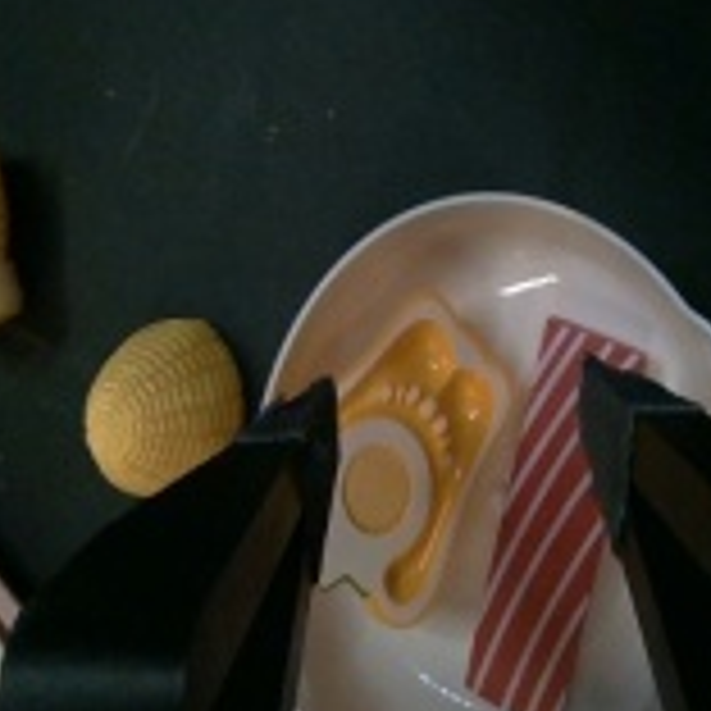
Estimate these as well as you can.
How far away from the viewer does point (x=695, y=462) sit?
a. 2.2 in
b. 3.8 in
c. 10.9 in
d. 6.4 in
b
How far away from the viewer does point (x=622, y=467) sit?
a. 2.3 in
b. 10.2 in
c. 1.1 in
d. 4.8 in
d
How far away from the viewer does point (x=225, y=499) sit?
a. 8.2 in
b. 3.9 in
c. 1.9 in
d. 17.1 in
b
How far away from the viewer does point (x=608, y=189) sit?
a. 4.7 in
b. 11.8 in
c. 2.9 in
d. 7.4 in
d
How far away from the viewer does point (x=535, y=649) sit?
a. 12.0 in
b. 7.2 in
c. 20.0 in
b
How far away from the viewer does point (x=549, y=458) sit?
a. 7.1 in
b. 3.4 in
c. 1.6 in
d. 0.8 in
a
